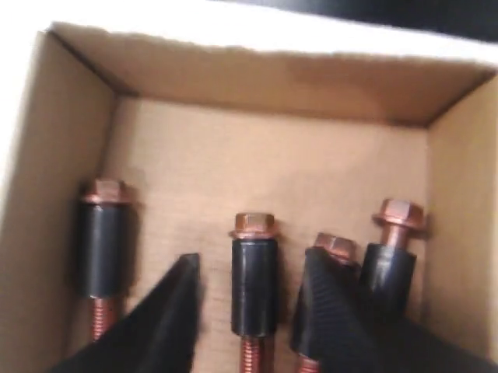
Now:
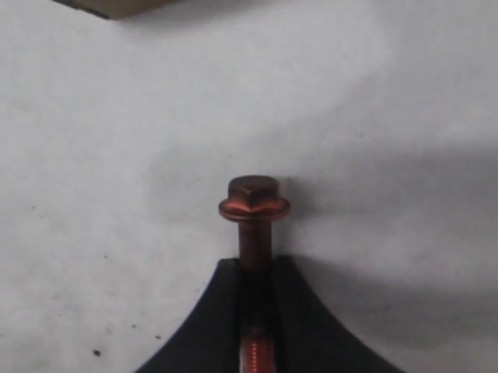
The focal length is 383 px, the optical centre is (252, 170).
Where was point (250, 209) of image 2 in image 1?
moved
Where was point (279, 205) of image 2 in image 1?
moved
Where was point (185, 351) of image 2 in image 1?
on the gripper
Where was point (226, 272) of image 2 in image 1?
on the gripper
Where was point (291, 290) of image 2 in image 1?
on the gripper
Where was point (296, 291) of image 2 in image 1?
on the gripper
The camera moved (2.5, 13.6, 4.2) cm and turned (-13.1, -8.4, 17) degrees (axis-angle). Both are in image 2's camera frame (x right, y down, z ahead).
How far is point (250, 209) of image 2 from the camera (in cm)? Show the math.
Match in image 1: it moved, so can't triangulate
Depth by eye ≈ 9.8 cm
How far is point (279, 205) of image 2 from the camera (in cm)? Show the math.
Match in image 1: it moved, so can't triangulate
Depth by eye ≈ 10.1 cm
